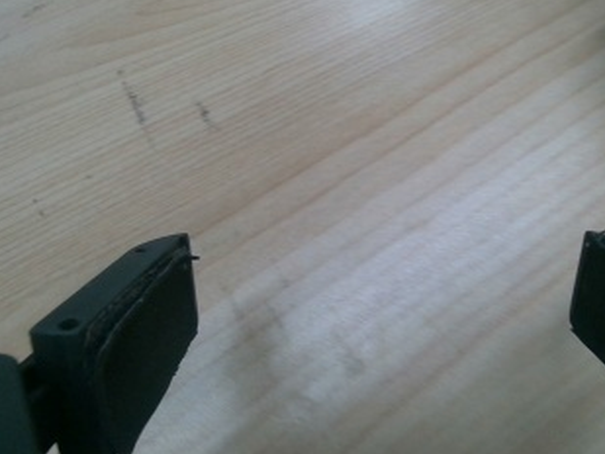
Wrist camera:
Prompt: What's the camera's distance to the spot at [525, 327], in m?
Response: 0.111

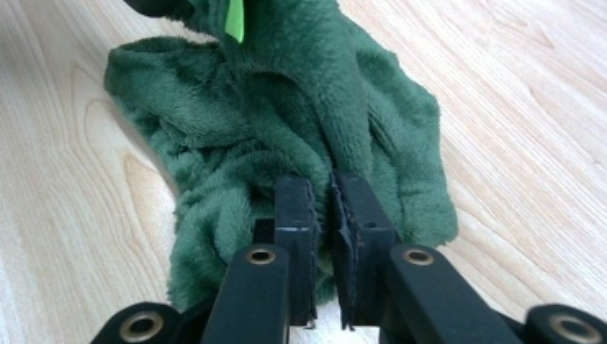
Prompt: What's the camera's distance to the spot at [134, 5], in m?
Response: 0.137

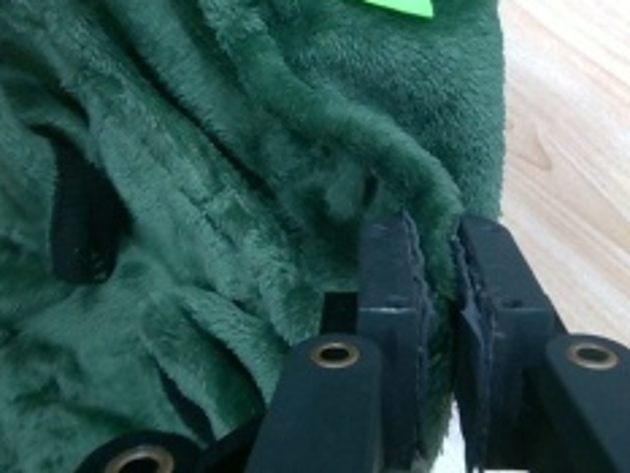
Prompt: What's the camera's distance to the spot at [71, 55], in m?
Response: 0.124

